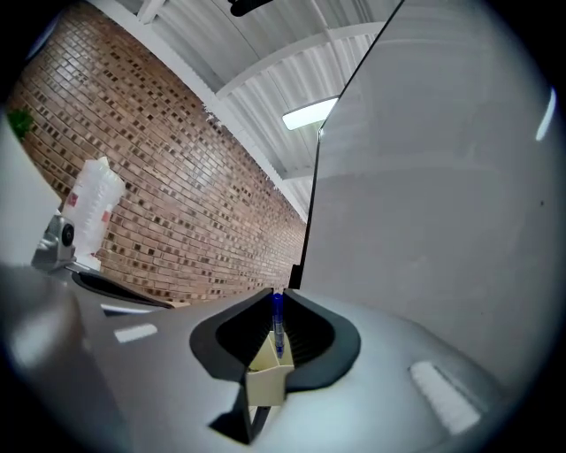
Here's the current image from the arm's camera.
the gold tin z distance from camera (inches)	not in view
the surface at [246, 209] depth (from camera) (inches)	65
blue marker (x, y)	[278, 319]
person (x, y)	person not found
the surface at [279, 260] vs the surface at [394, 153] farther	surface at [279, 260]
